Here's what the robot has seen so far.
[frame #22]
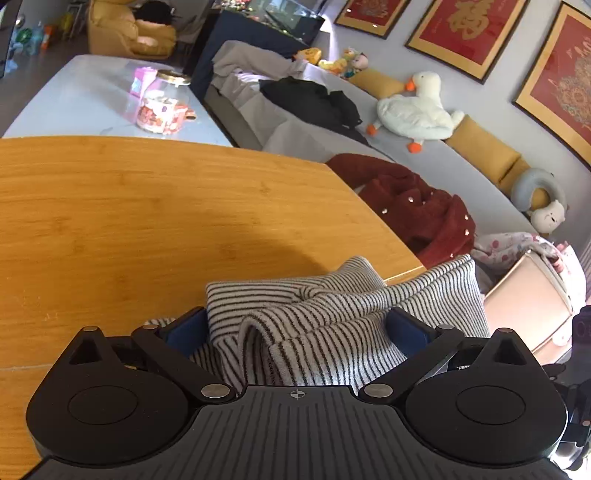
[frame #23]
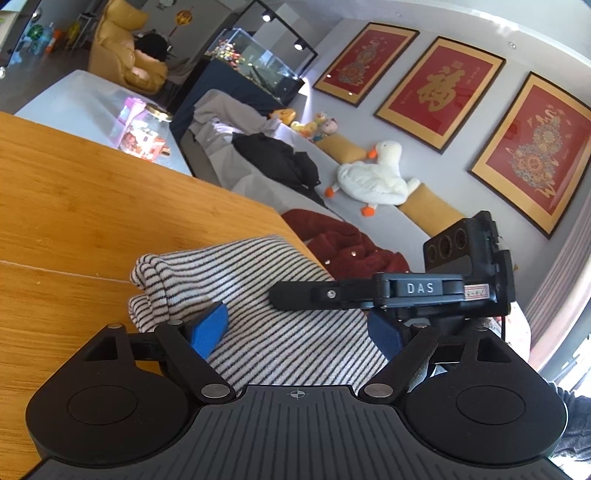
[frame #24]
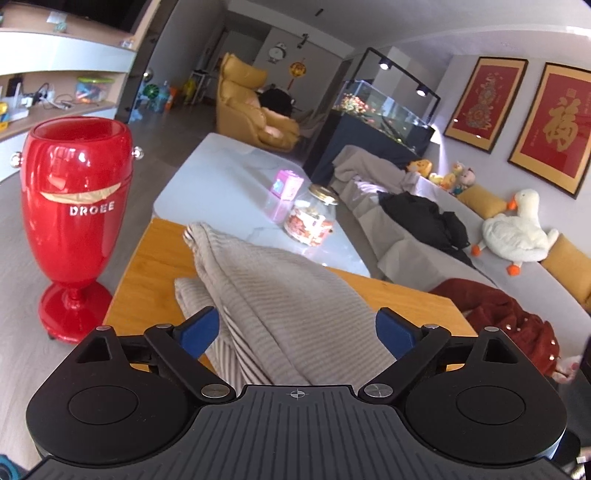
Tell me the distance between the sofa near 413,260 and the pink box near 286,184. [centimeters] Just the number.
71
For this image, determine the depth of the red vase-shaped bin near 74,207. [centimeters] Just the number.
36
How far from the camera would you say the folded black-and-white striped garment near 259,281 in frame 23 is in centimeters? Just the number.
17
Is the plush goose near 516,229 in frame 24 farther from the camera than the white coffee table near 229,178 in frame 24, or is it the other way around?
plush goose
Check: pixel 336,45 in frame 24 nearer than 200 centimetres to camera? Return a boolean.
False
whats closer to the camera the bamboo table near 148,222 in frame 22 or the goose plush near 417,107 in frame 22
bamboo table
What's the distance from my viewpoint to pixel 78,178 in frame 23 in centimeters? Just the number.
22
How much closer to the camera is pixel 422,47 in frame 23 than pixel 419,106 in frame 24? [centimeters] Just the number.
105
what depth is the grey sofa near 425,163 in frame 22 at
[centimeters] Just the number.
136
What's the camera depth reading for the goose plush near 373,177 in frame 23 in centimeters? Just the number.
166
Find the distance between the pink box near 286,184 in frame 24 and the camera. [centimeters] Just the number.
93
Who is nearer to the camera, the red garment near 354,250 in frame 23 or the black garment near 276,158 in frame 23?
red garment
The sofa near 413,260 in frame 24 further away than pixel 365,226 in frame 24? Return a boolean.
False
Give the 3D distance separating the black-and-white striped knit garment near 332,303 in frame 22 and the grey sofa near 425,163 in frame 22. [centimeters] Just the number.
147
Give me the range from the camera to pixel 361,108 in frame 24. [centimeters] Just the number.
228
